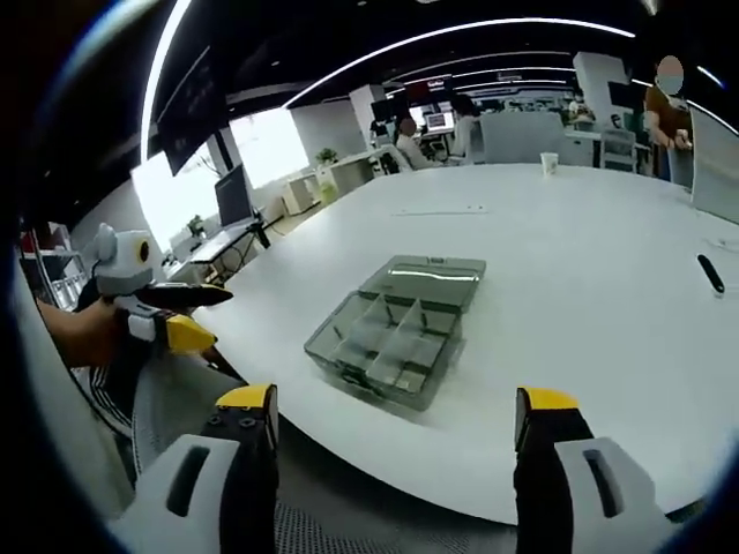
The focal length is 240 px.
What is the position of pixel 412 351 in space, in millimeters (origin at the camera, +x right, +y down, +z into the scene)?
(30, 86, 288)

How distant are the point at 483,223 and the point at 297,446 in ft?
1.775

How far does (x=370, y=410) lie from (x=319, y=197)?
503.8 centimetres

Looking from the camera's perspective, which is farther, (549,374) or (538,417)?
(549,374)

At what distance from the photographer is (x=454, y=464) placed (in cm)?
16.6

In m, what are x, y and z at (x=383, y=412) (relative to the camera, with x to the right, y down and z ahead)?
(-0.004, 0.140, 0.233)

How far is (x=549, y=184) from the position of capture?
2.054 feet

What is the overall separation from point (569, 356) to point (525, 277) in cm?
15.4

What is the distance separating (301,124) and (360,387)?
6.068 m

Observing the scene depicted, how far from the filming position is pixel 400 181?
1085 mm

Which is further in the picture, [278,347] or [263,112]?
[263,112]

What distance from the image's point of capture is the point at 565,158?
2.950ft

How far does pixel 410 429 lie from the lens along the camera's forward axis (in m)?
0.208

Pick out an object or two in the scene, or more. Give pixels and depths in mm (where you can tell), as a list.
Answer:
- black pen (713, 272)
- paper cup (549, 163): 665 mm

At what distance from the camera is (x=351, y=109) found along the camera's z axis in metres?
5.494

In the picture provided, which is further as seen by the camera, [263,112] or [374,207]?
[263,112]

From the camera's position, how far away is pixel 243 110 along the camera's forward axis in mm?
3449

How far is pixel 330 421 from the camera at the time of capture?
0.237 metres
